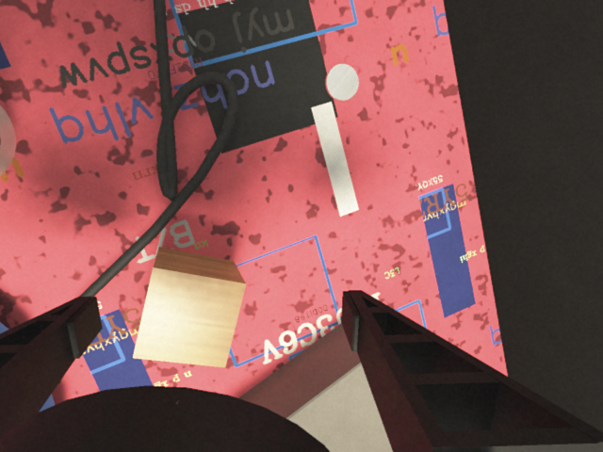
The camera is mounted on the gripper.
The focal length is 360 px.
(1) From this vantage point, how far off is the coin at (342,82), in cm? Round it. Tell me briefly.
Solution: Around 20 cm.
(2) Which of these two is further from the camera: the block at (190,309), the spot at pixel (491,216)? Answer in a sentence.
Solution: It would be the spot at pixel (491,216).
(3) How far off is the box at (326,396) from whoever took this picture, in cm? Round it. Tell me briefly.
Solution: Approximately 18 cm.
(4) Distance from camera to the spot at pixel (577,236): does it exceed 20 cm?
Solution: Yes
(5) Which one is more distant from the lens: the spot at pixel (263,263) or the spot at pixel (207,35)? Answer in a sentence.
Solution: The spot at pixel (263,263) is further away.
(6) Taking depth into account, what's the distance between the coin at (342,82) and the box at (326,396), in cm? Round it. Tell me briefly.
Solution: Roughly 17 cm.
